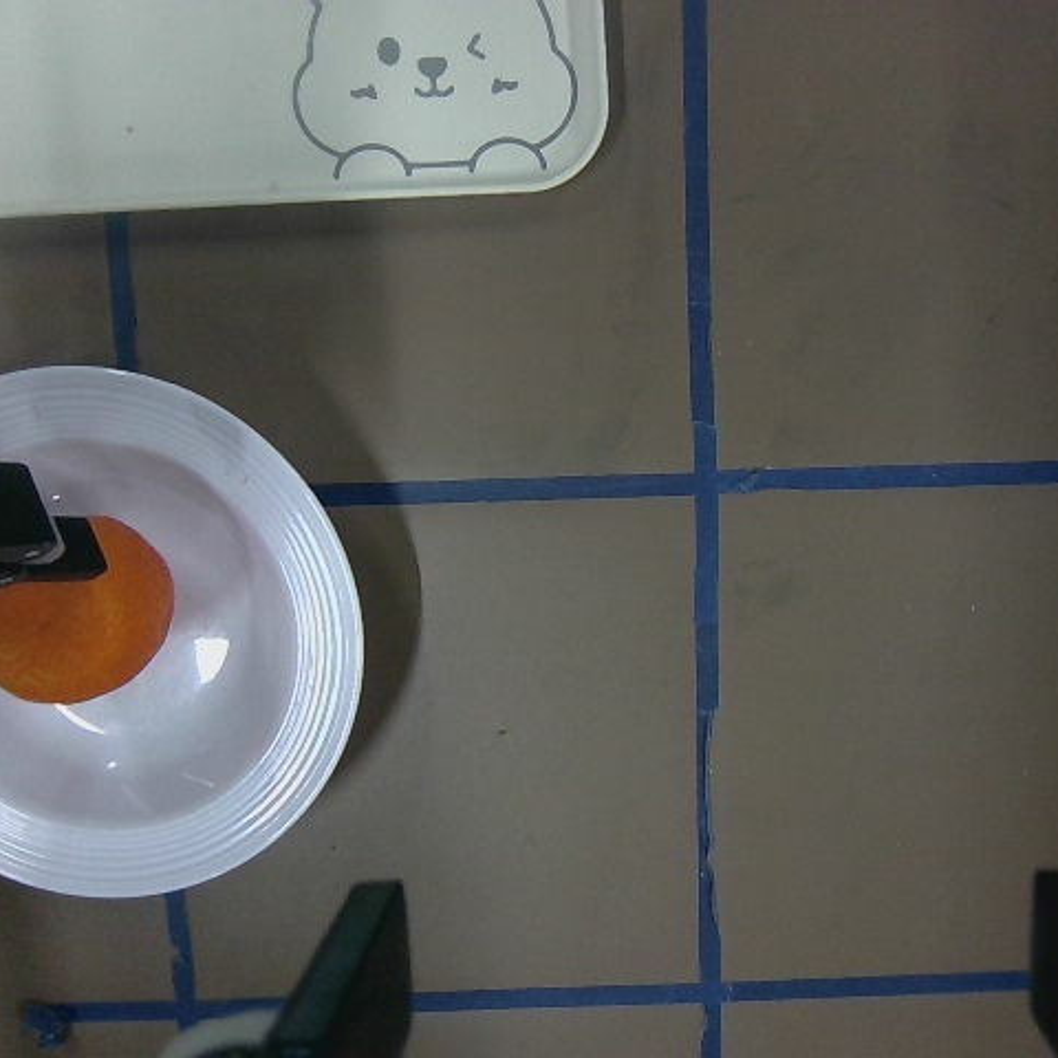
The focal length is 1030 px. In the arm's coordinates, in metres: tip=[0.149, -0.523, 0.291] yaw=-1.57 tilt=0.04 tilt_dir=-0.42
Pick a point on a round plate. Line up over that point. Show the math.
Round plate: at (135, 792)
Going straight down, the gripper lands at: (655, 610)
Error right in the image ≈ -0.229 m
Error up in the image ≈ -0.072 m
Image right, in the arm's axes = (cos(yaw), sin(yaw)) = (cos(-1.57), sin(-1.57)) = (0.001, -1.000)
Image up, in the arm's axes = (-sin(yaw), cos(yaw)) = (1.000, 0.001)
Move = error right · image right + error up · image up = -0.229 · (0.001, -1.000) + (-0.072) · (1.000, 0.001) = (-0.072, 0.229) m
Goal = tip + move = (0.149, -0.523) + (-0.072, 0.229) = (0.077, -0.294) m
Distance to move = √((-0.072)² + 0.229²) = 0.240 m
Lined up already (within 0.02 m)? 0.240 ≥ 0.02, so no
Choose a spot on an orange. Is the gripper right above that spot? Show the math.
Orange: at (62, 644)
Going straight down, the gripper lands at: (655, 610)
Error right in the image ≈ -0.221 m
Error up in the image ≈ 0.005 m, after correcting for the viewing angle (in raw pixels, the point is below the landing spot)
Image right, in the arm's axes = (cos(yaw), sin(yaw)) = (cos(-1.57), sin(-1.57)) = (0.001, -1.000)
Image up, in the arm's axes = (-sin(yaw), cos(yaw)) = (1.000, 0.001)
Move = error right · image right + error up · image up = -0.221 · (0.001, -1.000) + 0.005 · (1.000, 0.001) = (0.005, 0.221) m
Goal = tip + move = (0.149, -0.523) + (0.005, 0.221) = (0.154, -0.302) m
Distance to move = √(0.005² + 0.221²) = 0.221 m
Lined up (within 0.02 m)? 0.221 ≥ 0.02, so no
